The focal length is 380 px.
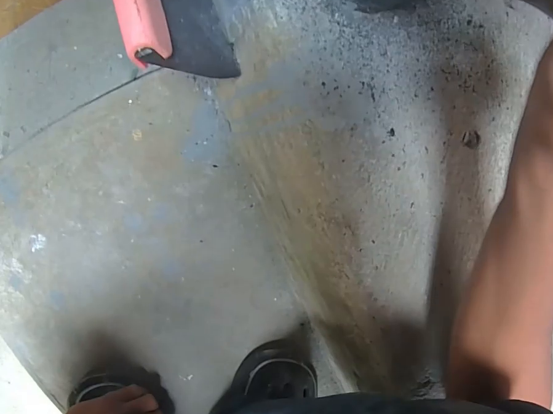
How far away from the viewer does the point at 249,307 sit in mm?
430

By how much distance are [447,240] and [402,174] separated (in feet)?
0.215

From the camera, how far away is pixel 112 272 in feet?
1.233

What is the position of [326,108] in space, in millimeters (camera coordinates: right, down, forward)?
(27, -58, 215)

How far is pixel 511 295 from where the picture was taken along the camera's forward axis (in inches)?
6.60

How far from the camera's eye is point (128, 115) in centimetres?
35.2

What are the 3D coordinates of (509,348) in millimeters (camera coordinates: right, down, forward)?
(134, 81, 179)

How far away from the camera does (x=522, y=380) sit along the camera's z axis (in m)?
0.183

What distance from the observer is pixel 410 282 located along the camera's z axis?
0.830ft

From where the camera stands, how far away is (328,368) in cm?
48.0

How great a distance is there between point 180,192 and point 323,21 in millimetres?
235

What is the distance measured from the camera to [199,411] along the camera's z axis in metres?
0.432

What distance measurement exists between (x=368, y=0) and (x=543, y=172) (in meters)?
0.131

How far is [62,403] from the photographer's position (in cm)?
36.6

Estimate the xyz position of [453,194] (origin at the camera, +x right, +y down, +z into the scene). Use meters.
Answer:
(0.126, -0.012, 0.252)
